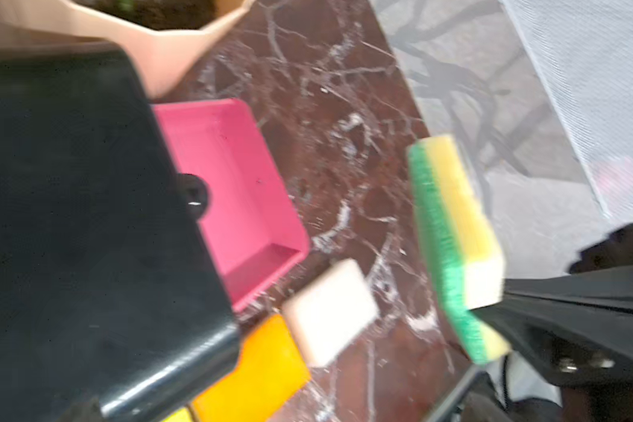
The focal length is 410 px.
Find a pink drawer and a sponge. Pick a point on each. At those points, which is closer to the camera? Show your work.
Pink drawer: pixel (234, 190), depth ~ 43.4 cm
Sponge: pixel (452, 234), depth ~ 17.2 cm
Comparison: 17.2 < 43.4
Answer: sponge
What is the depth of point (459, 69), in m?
0.736
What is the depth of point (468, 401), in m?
0.091
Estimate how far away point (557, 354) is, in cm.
21.3
